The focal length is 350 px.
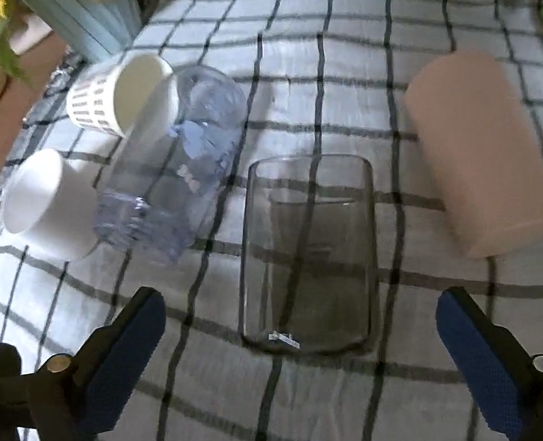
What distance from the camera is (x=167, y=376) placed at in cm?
19.1

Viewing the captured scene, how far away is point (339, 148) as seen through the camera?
0.768 feet

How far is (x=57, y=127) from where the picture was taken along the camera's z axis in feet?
1.06

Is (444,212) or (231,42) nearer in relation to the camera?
(444,212)

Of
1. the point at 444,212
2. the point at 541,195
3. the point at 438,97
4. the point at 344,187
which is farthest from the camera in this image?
the point at 344,187

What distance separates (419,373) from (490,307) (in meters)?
0.06

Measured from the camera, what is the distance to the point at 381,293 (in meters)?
0.19

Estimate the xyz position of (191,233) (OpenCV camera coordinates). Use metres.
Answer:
(-0.046, 0.008, 0.197)

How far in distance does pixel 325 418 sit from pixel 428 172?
0.16m

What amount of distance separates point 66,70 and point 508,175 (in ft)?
1.60

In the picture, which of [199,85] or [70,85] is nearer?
[199,85]

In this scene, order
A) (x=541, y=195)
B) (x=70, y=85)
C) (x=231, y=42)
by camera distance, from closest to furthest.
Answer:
(x=541, y=195), (x=231, y=42), (x=70, y=85)

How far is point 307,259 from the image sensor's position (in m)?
0.20

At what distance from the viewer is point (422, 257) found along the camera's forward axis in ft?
0.62

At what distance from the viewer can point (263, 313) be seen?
7.75 inches

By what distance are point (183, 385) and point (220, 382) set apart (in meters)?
0.02

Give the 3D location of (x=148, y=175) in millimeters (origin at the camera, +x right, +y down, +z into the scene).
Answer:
(-66, -23, 178)

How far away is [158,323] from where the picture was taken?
10.8 cm

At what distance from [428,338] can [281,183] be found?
0.13 metres

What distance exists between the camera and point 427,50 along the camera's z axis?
0.854 feet

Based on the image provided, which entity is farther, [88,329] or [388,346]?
[88,329]

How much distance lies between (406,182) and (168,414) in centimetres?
20.7

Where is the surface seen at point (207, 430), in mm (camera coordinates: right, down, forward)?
(-38, 120, 172)
